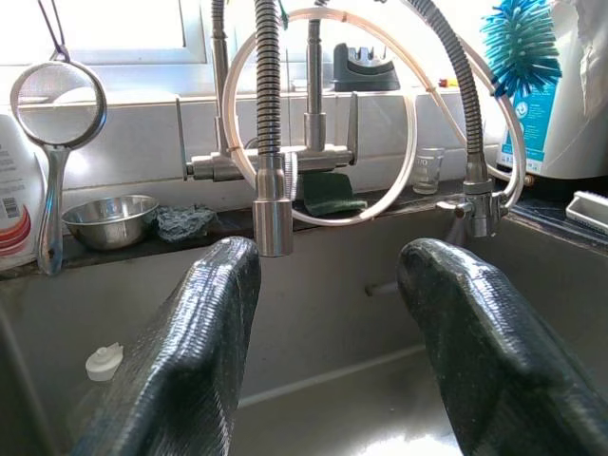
**Estimate, in the real 3D scene, the distance from the surface at (572, 71) to the surface at (110, 224). Round it.**
Around 49cm, point to point.

**Which one is less deep in the scene, the surface at (572, 71) or the surface at (470, 296)?**
The surface at (470, 296), it seems.

**How much further from the camera does the surface at (586, 53) appear to be than the surface at (207, 277)? Round it.**
It's 32cm farther away.

**Find the distance between the surface at (110, 224) and the camera. Round it.**
It's about 34cm away.

